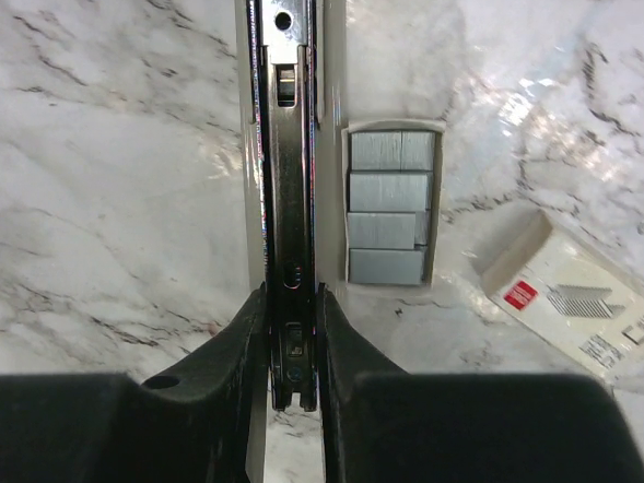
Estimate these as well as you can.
camera depth of the spot at pixel (x=467, y=33) (inches): 5
distance between the spot at pixel (x=377, y=32) and the spot at pixel (x=404, y=343) (inches): 4
true distance the spot at pixel (x=136, y=474) to the spot at pixel (x=379, y=227) (inches): 5
distant one of the spot at pixel (x=404, y=343), the spot at pixel (x=377, y=32): spot at pixel (x=404, y=343)
the spot at pixel (x=136, y=474) or the spot at pixel (x=379, y=227) farther away: spot at pixel (x=379, y=227)
the spot at pixel (x=561, y=181) camera range (inches): 6
distance camera to the spot at pixel (x=296, y=311) (inches): 5
dist the spot at pixel (x=561, y=181) to the spot at pixel (x=296, y=311) (inches): 4
